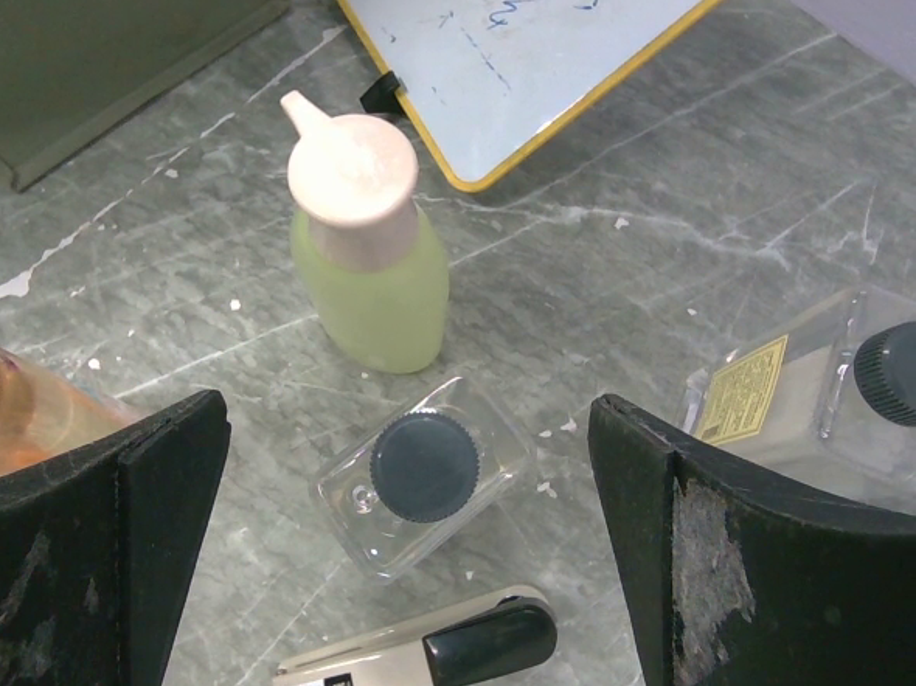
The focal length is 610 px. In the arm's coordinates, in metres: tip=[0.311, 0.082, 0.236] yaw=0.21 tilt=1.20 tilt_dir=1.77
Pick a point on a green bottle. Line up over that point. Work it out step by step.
Green bottle: at (368, 256)
Spot straight below the gripper: (419, 431)
Error right in the image ≈ -0.021 m
Error up in the image ≈ 0.074 m
Image right, in the arm's axes = (cos(yaw), sin(yaw)) = (cos(0.21), sin(0.21)) = (0.978, 0.208)
Image up, in the arm's axes = (-sin(yaw), cos(yaw)) = (-0.208, 0.978)
Move = error right × image right + error up × image up = -0.021 × (0.978, 0.208) + 0.074 × (-0.208, 0.978) = (-0.036, 0.068) m
Goal = tip + move = (0.311, 0.082) + (-0.036, 0.068) = (0.275, 0.150) m
Length of the move = √((-0.036)² + 0.068²) = 0.077 m
Already lined up (within 0.02 m)? 0.077 ≥ 0.02, so no
